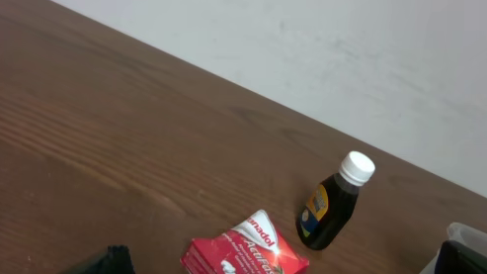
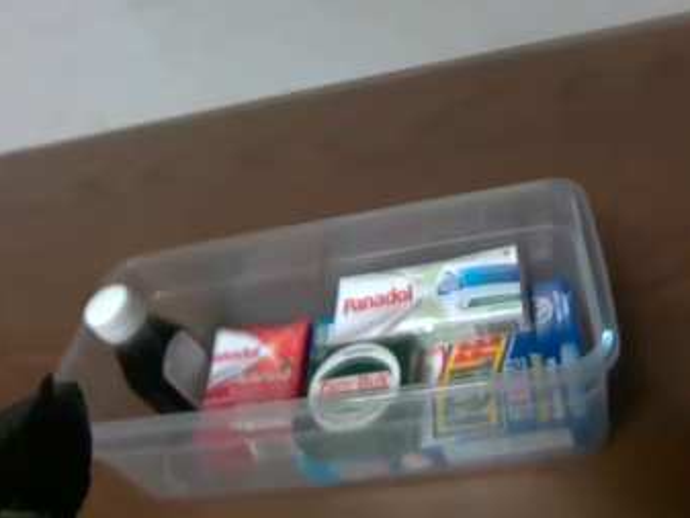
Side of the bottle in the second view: left.
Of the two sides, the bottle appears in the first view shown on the right.
